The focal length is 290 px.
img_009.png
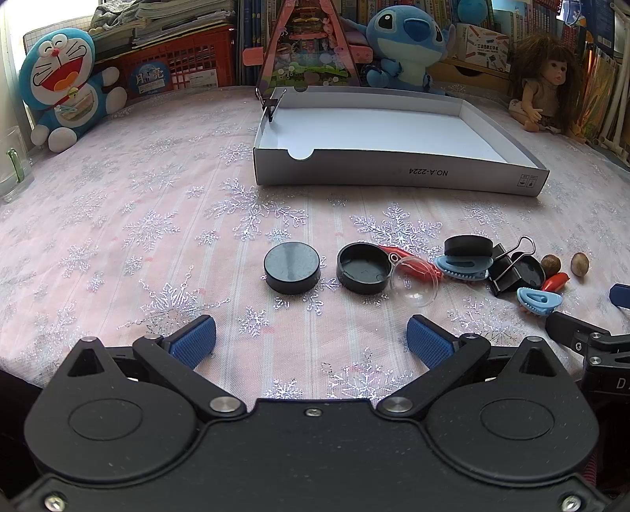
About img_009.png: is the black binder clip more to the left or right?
right

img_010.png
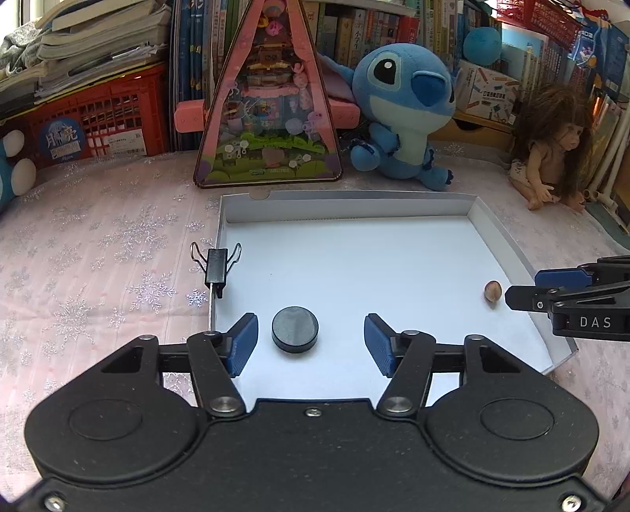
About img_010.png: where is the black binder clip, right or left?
left

